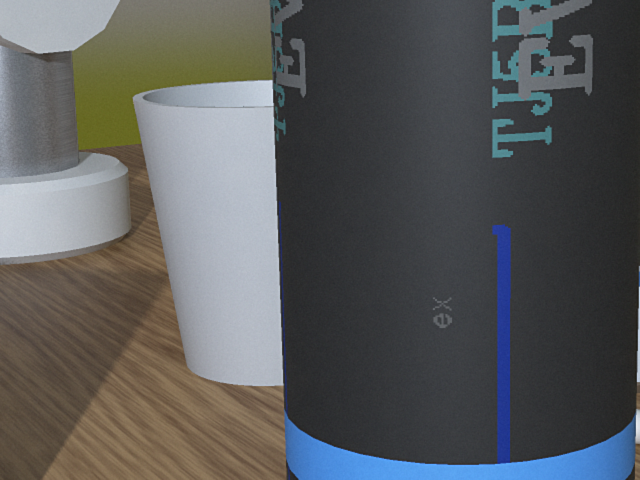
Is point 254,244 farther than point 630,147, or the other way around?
point 254,244

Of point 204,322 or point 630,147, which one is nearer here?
point 630,147

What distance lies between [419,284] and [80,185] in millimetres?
427

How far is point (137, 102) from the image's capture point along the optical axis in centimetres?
40.1

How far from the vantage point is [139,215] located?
67.8 cm

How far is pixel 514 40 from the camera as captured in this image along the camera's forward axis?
6.56 inches

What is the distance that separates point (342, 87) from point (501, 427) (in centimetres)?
5.0

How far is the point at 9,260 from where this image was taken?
57.6 centimetres

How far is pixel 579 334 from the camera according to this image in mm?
179

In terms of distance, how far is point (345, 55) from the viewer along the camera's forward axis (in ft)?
0.56

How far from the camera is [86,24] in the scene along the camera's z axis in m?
0.58

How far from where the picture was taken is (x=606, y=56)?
0.569 ft

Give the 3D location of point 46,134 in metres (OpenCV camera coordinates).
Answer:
(-0.122, -0.047, 0.593)

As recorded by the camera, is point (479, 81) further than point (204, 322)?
No

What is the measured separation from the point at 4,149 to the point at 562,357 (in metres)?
0.45

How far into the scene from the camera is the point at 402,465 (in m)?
0.18

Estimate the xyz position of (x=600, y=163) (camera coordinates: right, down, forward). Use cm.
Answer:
(3.7, -1.0, 17.6)

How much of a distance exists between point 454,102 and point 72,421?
0.24 m

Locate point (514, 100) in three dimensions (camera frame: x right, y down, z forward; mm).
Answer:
(25, -18, 168)

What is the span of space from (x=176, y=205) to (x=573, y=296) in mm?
235
